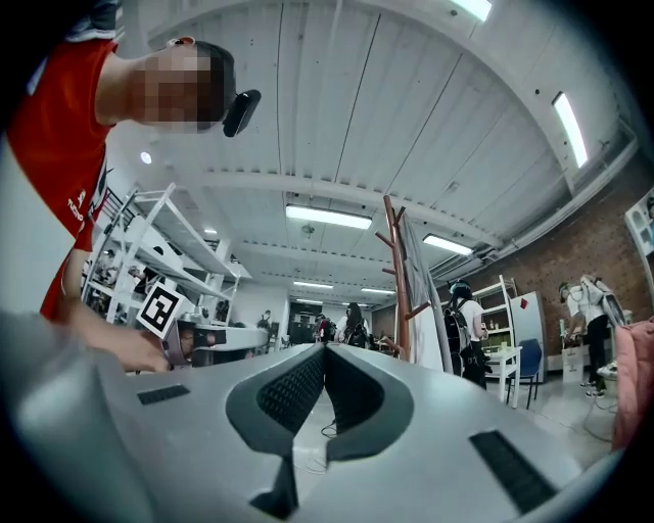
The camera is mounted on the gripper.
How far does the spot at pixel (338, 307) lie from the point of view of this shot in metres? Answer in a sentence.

It's about 4.68 m away.

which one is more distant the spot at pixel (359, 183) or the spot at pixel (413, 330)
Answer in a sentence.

The spot at pixel (359, 183) is the more distant one.

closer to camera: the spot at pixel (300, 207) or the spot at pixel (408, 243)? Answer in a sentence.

The spot at pixel (408, 243) is closer to the camera.

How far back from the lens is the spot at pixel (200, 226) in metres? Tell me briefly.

Looks like 2.80 m.

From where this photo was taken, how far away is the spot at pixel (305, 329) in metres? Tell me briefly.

About 4.33 m.

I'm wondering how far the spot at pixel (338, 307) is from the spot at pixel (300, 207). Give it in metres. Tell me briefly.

About 3.60 m.

